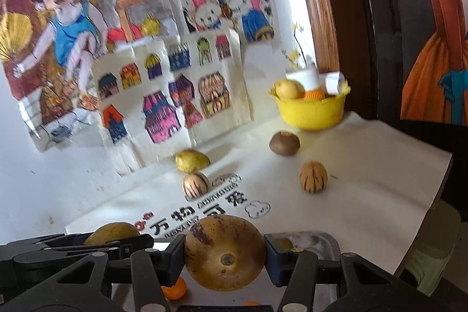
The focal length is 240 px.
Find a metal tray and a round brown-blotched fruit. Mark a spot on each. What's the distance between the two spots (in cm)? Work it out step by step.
Metal tray: at (322, 244), depth ≈ 29.6 cm
Round brown-blotched fruit: at (225, 250), depth ≈ 11.3 cm
Gap in the image plane ≈ 14.0 cm
Depth gap = 29.6 - 11.3 = 18.3 cm
Straight-line distance = √(gap in the image plane² + depth gap²) = √(14.0² + 18.3²) = 23.0 cm
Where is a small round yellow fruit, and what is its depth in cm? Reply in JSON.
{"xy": [287, 89], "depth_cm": 49.7}
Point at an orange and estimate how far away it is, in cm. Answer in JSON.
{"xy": [173, 292], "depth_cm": 27.3}
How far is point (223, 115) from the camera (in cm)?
58.5
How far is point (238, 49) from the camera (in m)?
0.535
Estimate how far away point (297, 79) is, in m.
0.511
